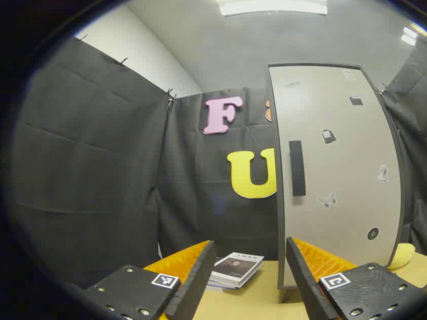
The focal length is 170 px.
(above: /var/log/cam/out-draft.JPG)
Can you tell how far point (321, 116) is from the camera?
around 36.9 centimeters
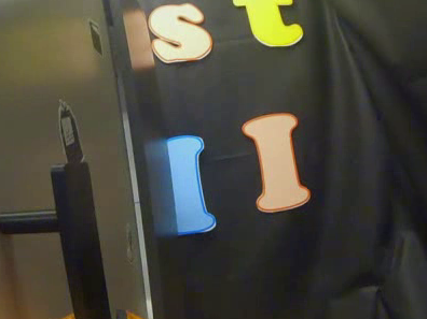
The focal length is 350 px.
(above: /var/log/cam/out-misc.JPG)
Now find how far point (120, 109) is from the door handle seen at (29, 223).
around 31.8 centimeters
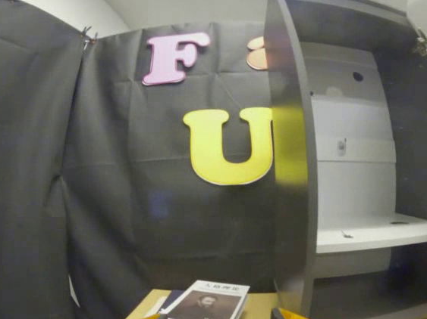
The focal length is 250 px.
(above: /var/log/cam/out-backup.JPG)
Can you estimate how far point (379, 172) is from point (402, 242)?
around 36.9 centimeters
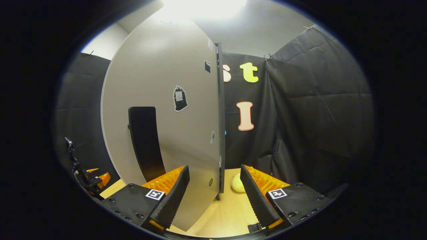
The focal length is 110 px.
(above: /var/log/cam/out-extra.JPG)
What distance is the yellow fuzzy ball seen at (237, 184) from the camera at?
around 55.4 centimeters
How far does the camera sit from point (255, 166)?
around 98.1 centimeters
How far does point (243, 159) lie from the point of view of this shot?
around 97.4 centimeters
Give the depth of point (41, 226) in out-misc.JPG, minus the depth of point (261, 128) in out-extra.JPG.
-86.0 centimeters
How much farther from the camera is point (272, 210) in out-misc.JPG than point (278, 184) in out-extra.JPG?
88.4 centimeters
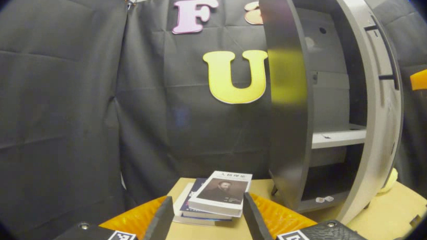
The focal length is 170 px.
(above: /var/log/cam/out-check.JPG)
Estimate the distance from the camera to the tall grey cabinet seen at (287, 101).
around 47.1 centimeters
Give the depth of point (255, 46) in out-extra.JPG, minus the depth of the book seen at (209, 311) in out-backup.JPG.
45.5 centimeters
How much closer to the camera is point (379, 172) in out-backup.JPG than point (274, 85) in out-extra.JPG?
25.1 centimeters
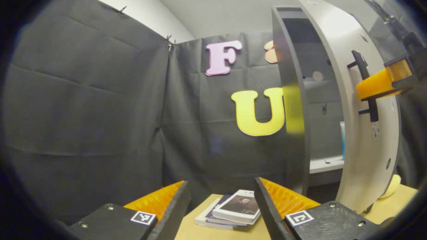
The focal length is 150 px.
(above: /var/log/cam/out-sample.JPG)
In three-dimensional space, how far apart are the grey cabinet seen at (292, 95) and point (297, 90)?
around 8.7 centimeters
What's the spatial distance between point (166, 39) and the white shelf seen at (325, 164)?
around 160.2 centimeters
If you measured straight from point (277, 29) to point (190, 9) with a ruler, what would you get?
around 220.3 centimeters
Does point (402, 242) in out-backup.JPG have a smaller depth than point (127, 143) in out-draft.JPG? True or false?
true
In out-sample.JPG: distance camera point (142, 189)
around 77.1 centimeters
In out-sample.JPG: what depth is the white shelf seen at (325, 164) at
around 34.7 centimeters
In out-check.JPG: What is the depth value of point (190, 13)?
around 88.6 centimeters
